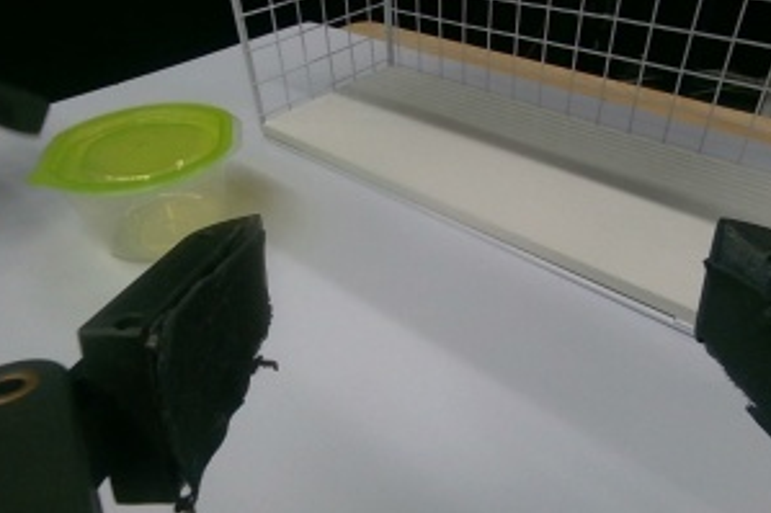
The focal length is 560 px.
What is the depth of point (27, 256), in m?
0.337
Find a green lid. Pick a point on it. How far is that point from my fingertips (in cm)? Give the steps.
Where the fingertips would meet: pixel (471, 256), depth ≈ 11.2 cm
Green lid: pixel (132, 150), depth ≈ 32.0 cm
Ahead = object depth − fingertip depth = 32.0 − 11.2 = 20.8 cm
Right of the fingertips ≈ -17.7 cm
Down from the fingertips ≈ -4.8 cm
Total distance = √(ahead² + right² + down²) = √(20.8² + (-17.7)² + (-4.8)²) = 27.7 cm
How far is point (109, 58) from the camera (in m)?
0.742
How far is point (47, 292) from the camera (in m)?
0.310
